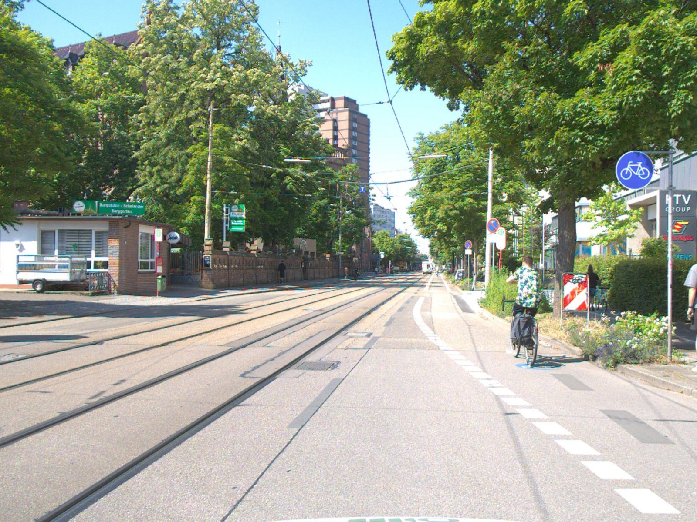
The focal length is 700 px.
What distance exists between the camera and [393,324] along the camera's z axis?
18.6 meters

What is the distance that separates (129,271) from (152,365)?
23.9m

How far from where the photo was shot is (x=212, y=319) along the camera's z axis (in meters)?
20.4

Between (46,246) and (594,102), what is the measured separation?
28.4 metres

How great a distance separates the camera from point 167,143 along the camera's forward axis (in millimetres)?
54903

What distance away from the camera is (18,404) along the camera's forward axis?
781cm

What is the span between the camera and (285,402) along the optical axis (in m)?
7.99

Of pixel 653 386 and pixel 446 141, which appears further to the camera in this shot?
pixel 446 141

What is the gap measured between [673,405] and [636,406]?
0.43m

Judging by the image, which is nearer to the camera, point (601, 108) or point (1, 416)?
point (1, 416)

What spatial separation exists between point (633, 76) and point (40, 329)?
14100mm

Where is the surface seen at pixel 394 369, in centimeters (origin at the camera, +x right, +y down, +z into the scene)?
(69, 153, 1044)

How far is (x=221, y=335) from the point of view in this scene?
15.6 metres

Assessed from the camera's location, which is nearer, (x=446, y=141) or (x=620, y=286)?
(x=620, y=286)

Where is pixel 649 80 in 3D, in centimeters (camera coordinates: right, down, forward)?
(458, -263, 1058)

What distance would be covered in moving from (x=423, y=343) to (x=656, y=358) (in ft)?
14.6

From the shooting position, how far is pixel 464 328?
1783cm

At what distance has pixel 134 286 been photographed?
3415 cm

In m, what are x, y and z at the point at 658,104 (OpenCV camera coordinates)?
(4.82, -2.32, 10.78)

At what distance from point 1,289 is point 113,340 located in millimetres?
21727

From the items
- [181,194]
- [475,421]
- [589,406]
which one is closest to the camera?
[475,421]

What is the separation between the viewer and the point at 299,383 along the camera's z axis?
9272 mm

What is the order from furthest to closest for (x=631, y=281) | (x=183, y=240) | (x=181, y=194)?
(x=181, y=194)
(x=183, y=240)
(x=631, y=281)
